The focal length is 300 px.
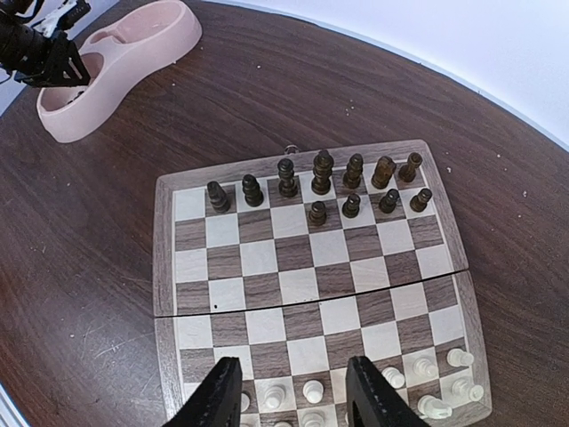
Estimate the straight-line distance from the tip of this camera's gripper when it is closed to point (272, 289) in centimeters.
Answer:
15.5

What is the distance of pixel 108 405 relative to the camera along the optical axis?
0.741 feet

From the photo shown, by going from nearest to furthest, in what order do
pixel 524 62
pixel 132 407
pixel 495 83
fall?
1. pixel 132 407
2. pixel 524 62
3. pixel 495 83

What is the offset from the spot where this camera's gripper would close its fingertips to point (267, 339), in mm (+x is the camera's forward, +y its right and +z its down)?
(137, -19, 49)

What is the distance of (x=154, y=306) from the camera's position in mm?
242

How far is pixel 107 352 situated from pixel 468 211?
412mm

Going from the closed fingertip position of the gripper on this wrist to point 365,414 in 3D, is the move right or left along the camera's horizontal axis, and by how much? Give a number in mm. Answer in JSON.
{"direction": "right", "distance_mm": 21}

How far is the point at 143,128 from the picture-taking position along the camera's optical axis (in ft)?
1.157

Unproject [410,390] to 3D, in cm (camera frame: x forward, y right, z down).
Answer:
(20.6, 10.0, 14.9)

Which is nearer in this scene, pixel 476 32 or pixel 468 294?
pixel 468 294

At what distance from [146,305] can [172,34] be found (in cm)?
37.2

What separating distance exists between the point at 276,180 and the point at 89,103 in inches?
11.43

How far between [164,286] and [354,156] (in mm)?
202

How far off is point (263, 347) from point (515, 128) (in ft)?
1.388

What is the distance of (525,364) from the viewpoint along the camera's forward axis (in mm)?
221

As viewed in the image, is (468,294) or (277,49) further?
(277,49)

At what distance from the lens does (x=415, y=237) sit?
0.842 ft

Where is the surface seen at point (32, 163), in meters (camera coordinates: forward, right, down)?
(0.349, -0.401, -0.075)

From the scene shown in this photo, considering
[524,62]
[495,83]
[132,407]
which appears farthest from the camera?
[495,83]

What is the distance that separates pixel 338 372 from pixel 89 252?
0.948ft

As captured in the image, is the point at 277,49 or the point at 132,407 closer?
the point at 132,407

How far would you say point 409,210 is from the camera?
0.267 metres

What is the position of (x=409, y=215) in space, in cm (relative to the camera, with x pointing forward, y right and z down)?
(26.5, 11.2, 0.4)

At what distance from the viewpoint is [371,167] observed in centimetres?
28.6

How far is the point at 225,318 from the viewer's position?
237mm

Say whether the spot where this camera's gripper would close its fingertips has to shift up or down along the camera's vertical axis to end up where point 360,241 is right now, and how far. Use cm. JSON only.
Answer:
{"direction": "up", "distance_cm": 2.8}

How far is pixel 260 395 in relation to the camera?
21.2 centimetres
